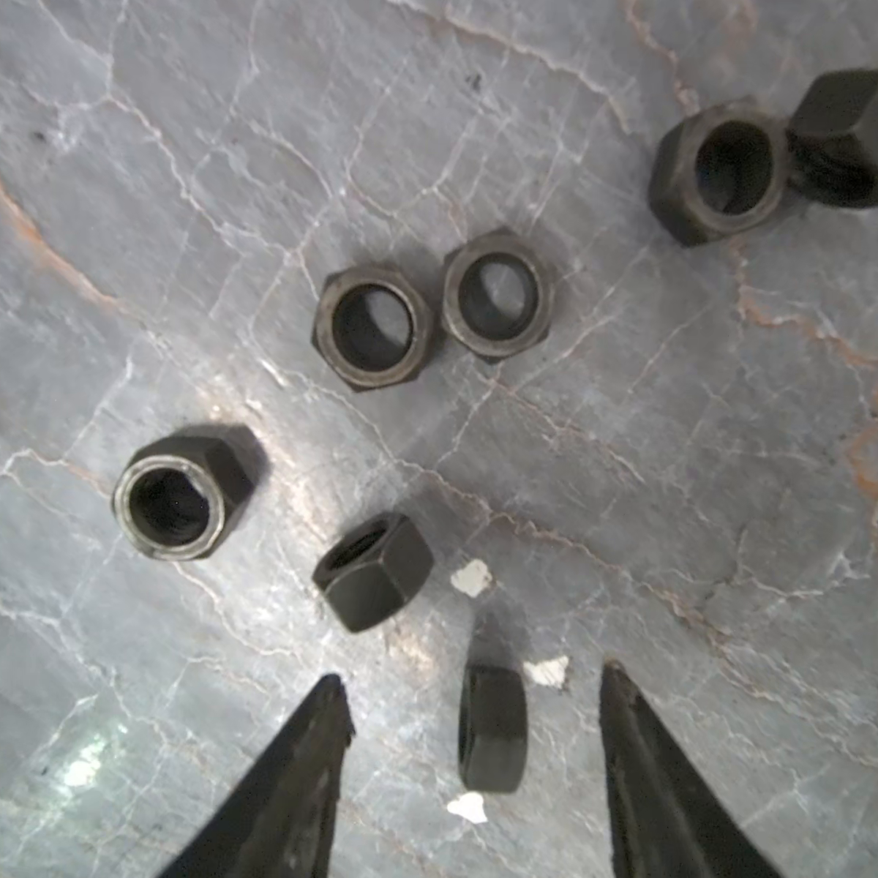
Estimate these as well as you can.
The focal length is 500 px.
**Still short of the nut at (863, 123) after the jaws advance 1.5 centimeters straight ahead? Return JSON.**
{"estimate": true}

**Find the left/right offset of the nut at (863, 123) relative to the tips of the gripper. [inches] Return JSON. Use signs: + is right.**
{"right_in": 2.3}

